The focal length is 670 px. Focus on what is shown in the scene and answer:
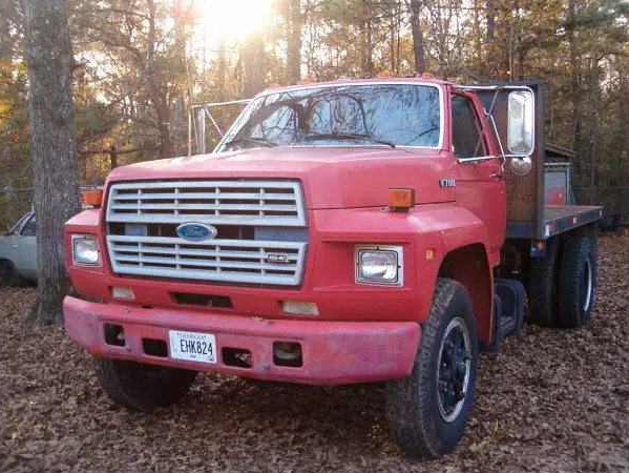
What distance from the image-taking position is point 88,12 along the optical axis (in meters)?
18.6

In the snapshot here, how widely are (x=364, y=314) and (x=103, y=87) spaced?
2063 cm

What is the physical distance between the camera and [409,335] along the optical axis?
3.36m

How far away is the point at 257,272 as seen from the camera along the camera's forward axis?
3517 millimetres

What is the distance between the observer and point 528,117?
472 centimetres

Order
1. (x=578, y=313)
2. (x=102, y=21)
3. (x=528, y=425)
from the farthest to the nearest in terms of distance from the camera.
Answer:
(x=102, y=21) > (x=578, y=313) > (x=528, y=425)

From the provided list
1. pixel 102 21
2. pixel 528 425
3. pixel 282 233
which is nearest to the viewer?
pixel 282 233

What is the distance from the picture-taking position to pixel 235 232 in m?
3.58

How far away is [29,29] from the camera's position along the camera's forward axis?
770cm

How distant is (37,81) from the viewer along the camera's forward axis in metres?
7.68

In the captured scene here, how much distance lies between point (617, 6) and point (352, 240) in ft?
73.7

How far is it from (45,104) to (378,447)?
18.8 ft

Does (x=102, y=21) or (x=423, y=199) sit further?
(x=102, y=21)

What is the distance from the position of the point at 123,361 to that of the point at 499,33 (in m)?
17.4

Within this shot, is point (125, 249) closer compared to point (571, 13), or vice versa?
point (125, 249)

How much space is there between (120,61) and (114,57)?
1.65 feet

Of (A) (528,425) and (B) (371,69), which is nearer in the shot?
(A) (528,425)

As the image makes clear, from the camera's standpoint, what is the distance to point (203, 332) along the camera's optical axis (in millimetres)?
3617

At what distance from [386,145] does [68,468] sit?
2.76m

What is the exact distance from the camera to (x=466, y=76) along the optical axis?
15.2 m

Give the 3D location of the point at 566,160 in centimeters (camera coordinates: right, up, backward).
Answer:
(871, 263, -2308)

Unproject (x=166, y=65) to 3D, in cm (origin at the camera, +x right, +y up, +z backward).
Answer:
(-462, 532, -2095)

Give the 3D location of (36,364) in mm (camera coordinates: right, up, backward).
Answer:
(-2612, -1198, -6322)
